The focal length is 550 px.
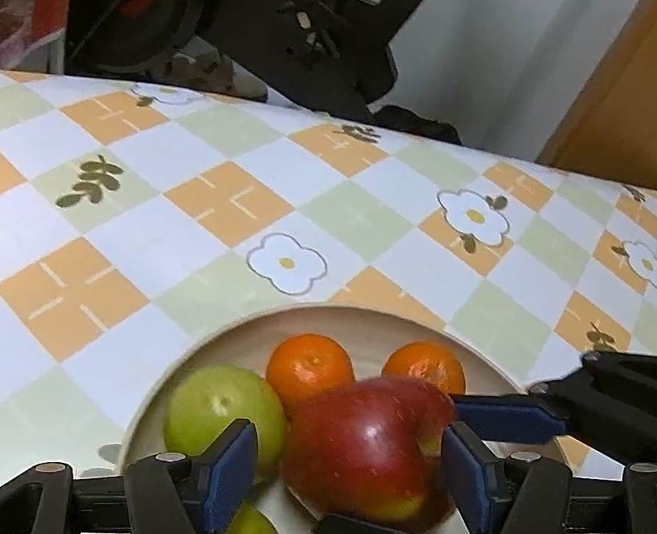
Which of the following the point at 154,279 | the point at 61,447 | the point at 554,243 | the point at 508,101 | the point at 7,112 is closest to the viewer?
the point at 61,447

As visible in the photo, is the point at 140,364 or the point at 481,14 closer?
the point at 140,364

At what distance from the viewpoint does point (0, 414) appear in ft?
0.616

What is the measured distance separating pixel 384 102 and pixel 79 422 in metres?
1.171

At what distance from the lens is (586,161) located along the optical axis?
616 mm

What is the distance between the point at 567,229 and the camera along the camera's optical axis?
16.02 inches

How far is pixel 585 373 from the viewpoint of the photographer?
188mm

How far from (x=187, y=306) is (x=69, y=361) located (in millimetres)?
63

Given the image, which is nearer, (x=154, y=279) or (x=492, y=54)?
(x=154, y=279)

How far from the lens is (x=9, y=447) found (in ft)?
0.594

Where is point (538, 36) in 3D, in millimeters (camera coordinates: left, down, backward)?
(-451, -511, -1063)

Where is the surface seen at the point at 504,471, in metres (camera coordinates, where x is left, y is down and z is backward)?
(-0.035, 0.041, -0.101)

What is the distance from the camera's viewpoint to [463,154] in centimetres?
43.2

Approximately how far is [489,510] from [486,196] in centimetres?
32.9

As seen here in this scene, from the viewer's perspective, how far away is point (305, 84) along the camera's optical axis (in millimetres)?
1015

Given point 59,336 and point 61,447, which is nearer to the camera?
point 61,447

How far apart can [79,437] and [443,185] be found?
29.4 centimetres

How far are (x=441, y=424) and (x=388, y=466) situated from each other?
0.083 ft

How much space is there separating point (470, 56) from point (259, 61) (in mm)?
474

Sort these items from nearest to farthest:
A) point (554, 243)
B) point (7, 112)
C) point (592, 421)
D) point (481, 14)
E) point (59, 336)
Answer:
point (592, 421) → point (59, 336) → point (7, 112) → point (554, 243) → point (481, 14)

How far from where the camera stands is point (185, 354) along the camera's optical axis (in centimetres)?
20.4

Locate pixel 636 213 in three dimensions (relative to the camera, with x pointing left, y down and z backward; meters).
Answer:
(-0.300, -0.056, -0.475)

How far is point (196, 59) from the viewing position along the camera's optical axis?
116.7 centimetres
